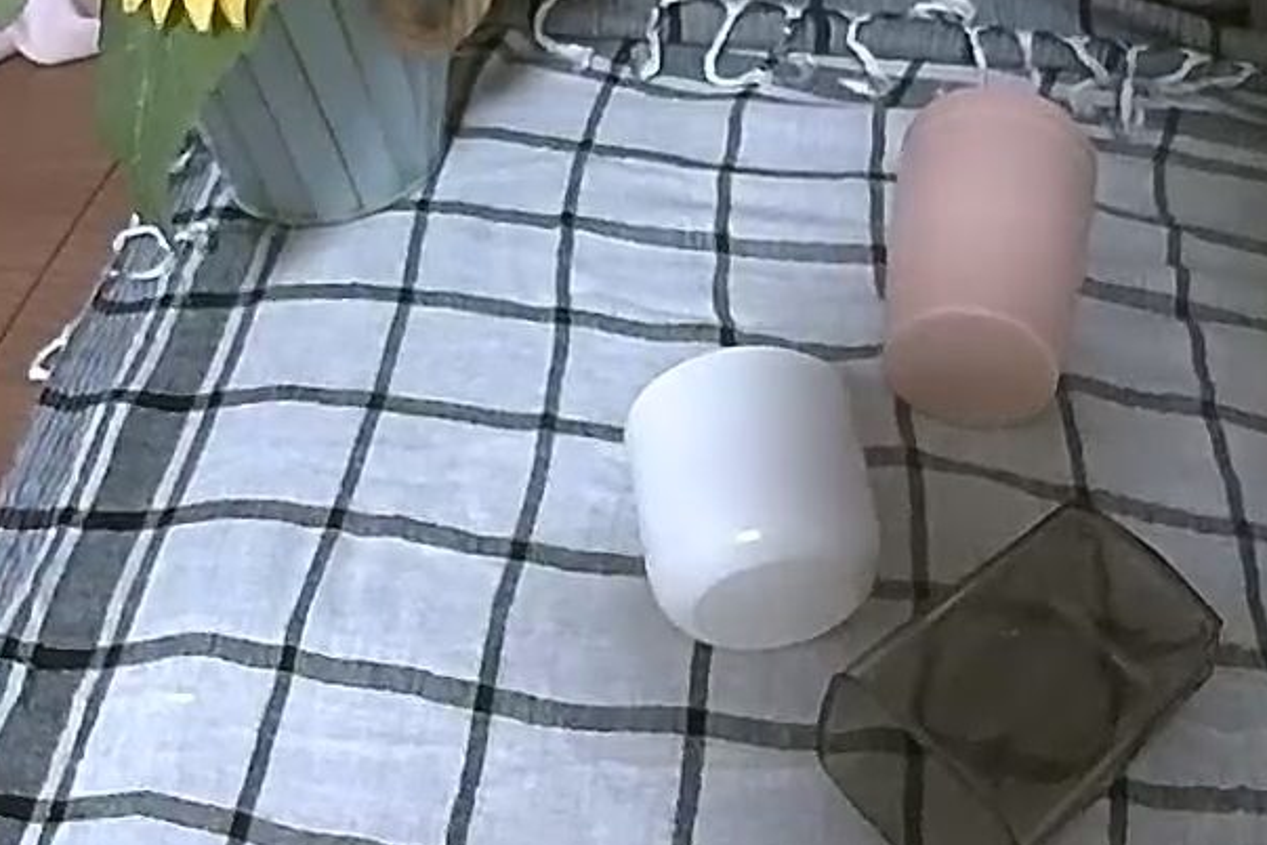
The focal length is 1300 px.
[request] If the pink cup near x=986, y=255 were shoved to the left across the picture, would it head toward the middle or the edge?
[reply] the middle
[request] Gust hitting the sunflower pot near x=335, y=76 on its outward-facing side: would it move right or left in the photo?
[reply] right
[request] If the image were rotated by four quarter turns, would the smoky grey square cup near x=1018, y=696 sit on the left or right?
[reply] right
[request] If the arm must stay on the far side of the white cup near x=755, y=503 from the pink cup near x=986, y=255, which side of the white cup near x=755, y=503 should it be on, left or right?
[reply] left
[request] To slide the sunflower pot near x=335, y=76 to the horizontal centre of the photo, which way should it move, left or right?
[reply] right
